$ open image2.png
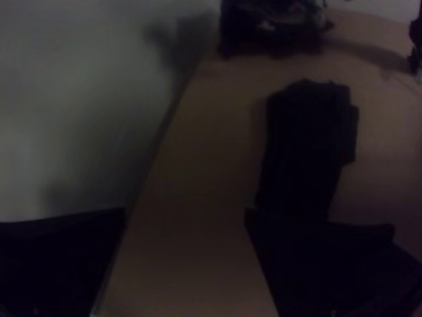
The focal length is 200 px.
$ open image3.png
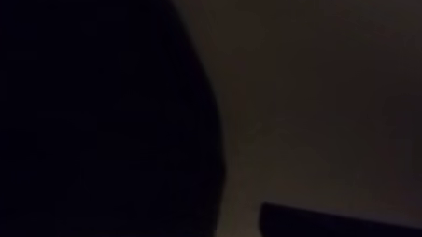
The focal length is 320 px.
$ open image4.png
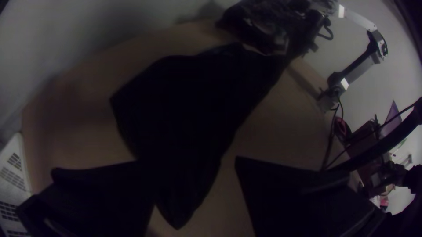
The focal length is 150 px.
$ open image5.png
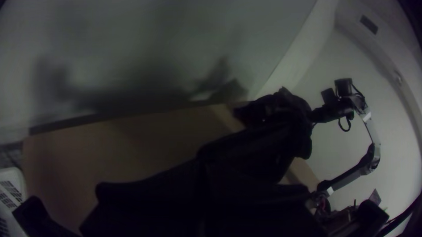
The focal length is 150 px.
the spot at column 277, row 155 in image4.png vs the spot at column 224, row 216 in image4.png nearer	The spot at column 224, row 216 in image4.png.
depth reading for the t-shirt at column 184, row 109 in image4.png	13.4 inches.
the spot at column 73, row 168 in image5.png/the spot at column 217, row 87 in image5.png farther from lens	The spot at column 217, row 87 in image5.png.
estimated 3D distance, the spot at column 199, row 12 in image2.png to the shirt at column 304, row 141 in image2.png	28.6 inches.
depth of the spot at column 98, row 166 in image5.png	12.6 inches.
